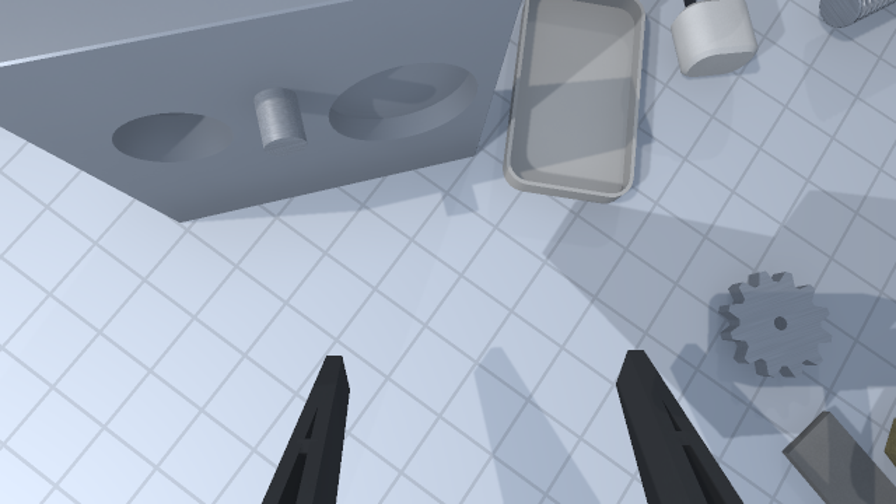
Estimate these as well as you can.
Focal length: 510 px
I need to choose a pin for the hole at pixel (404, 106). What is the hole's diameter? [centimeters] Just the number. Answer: 4.8
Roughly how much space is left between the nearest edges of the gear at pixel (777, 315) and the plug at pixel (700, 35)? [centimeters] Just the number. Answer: 9.2
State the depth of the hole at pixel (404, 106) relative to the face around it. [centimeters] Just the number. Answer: 0.8
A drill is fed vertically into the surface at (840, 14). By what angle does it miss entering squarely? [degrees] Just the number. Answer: 90
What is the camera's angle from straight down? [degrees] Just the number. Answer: 11
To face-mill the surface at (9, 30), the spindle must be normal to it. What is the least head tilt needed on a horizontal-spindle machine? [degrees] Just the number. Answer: 90
